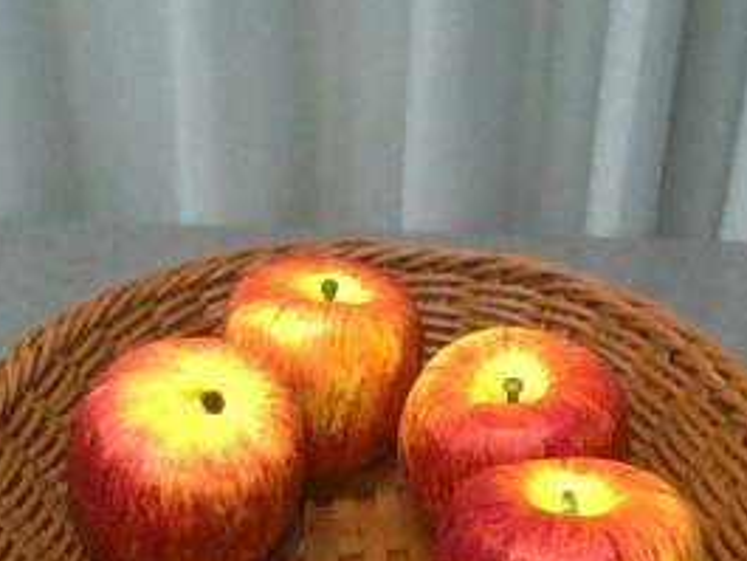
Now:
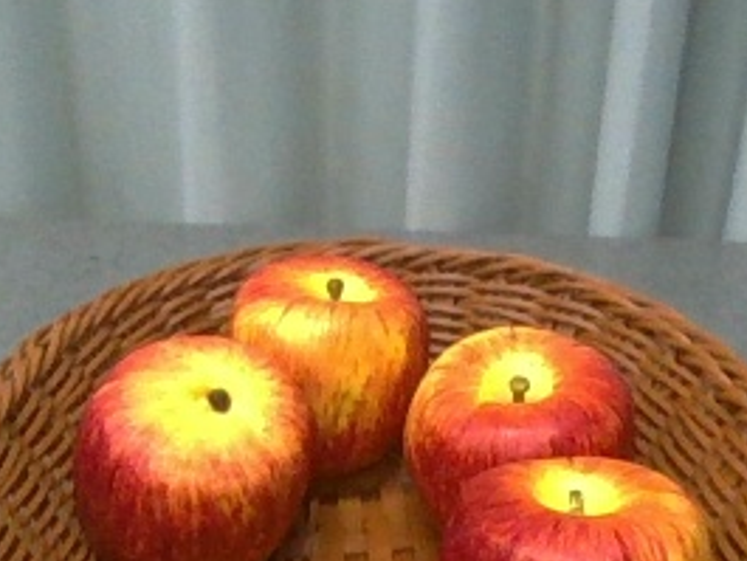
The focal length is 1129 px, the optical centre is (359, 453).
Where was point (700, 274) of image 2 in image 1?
[696, 274]
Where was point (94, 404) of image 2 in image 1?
[88, 406]
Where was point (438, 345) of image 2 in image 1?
[432, 345]
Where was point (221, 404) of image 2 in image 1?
[214, 406]
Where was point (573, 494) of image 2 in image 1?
[566, 495]
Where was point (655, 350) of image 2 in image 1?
[649, 351]
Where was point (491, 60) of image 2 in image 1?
[487, 60]
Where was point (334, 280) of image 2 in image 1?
[328, 281]
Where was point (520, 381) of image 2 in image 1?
[513, 382]
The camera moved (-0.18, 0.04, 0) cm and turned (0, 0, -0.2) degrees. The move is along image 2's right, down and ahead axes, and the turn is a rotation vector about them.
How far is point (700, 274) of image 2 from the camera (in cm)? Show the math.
Match in image 1: (696, 274)
Lens distortion: small
Corrected for the turn = (696, 274) rotated by (0, 0, 0.2) degrees = (697, 275)
Shift in x = 697 - 700 = -3 px, too small to triangulate
Estimated depth: about 60.9 cm
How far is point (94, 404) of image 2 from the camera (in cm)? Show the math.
Match in image 1: (88, 406)
Lens distortion: small
Corrected for the turn = (88, 406) rotated by (0, 0, 0.2) degrees = (88, 405)
Shift in x = 88 - 94 = -6 px, too small to triangulate
Estimated depth: about 31.3 cm
